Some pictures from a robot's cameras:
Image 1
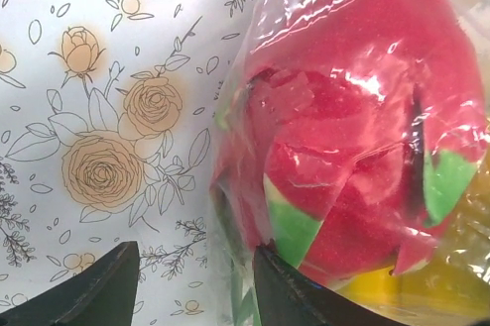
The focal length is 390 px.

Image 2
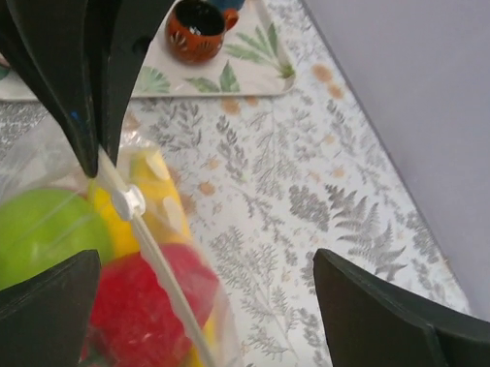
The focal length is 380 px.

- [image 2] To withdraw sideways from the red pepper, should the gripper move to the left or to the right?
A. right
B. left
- A
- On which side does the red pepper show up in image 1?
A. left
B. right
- B
